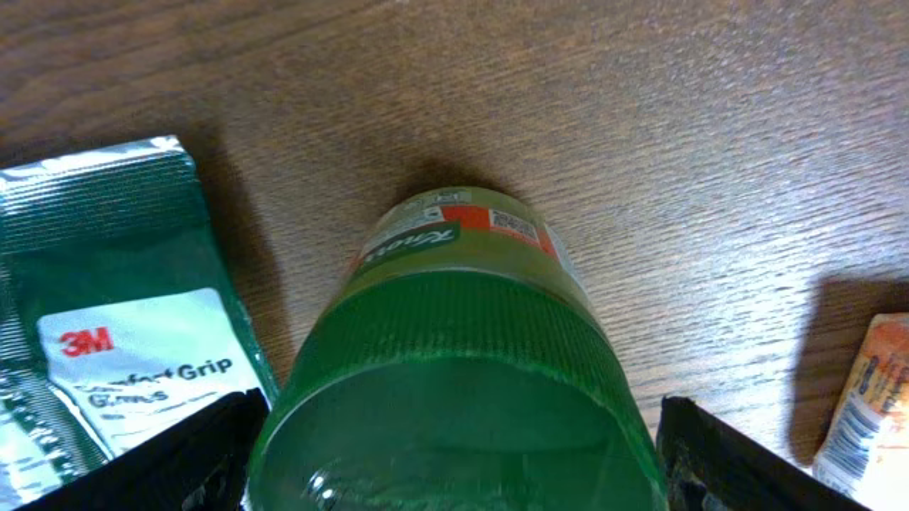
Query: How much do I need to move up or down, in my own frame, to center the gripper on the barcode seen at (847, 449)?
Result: Down: 51 millimetres.
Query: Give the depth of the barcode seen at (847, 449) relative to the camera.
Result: 152 millimetres.
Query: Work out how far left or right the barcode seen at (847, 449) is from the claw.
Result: Right: 132 millimetres.
